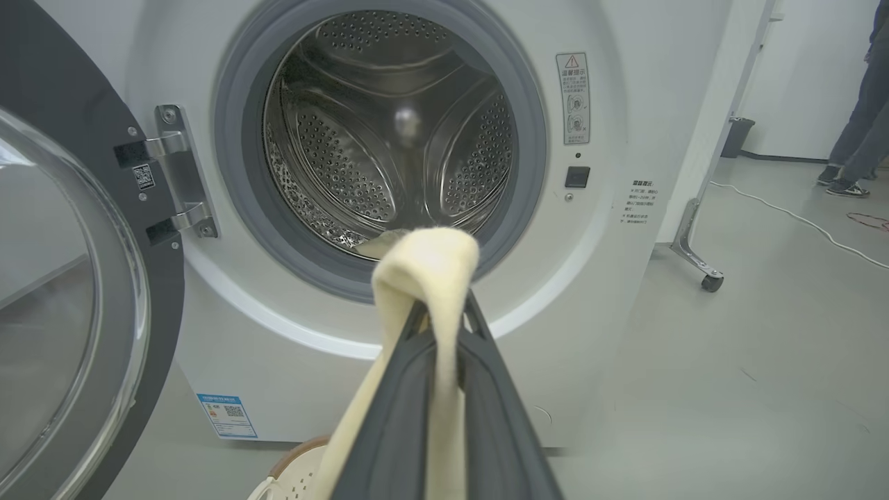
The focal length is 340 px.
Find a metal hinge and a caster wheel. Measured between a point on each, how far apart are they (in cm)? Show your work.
Metal hinge: pixel (171, 150), depth ≈ 31.9 cm
Caster wheel: pixel (711, 283), depth ≈ 101.8 cm
Difference in the image plane ≈ 109.4 cm
Depth difference = 101.8 − 31.9 = 69.9 cm
Distance = √(difference in the image plane² + depth difference²) = √(109.4² + 69.9²) = 129.8 cm
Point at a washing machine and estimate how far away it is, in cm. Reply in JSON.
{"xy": [239, 136], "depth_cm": 32.7}
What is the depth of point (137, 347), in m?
0.233
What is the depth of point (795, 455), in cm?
57.2
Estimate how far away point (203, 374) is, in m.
0.476
